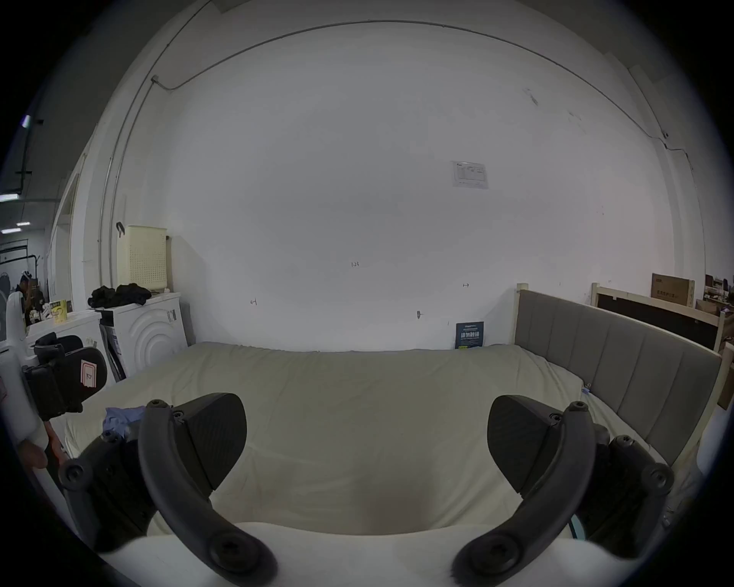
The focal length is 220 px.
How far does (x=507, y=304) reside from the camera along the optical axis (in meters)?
1.132

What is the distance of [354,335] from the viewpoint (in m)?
1.211

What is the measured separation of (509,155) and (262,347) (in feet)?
6.594

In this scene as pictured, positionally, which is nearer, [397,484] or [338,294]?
[397,484]

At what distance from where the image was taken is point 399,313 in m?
1.181

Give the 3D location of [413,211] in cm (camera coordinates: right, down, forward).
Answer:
(25.2, -44.6, 110.0)

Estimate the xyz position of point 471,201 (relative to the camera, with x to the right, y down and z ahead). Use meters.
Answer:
(0.592, -0.523, 1.069)

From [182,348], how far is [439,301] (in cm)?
173.4

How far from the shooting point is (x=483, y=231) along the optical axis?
3.566 ft

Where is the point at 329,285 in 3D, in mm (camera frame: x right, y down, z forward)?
(-208, -44, 1183)

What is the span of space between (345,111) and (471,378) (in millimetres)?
1593

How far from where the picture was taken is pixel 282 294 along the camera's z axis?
1208 millimetres

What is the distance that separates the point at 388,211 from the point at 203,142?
1582 millimetres

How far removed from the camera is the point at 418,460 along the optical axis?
1.371ft

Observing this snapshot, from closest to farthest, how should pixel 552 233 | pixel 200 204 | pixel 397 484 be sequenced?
1. pixel 397 484
2. pixel 552 233
3. pixel 200 204

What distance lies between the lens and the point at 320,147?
3.528 ft

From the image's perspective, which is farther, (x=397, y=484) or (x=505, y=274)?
(x=505, y=274)

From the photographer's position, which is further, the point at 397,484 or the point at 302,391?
the point at 302,391

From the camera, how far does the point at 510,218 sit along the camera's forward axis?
1062 mm

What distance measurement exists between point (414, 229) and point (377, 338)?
0.637 m

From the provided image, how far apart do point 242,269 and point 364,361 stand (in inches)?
36.14

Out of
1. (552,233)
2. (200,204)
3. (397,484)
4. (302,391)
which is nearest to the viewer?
(397,484)

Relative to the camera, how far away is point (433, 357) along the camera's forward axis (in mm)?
1017
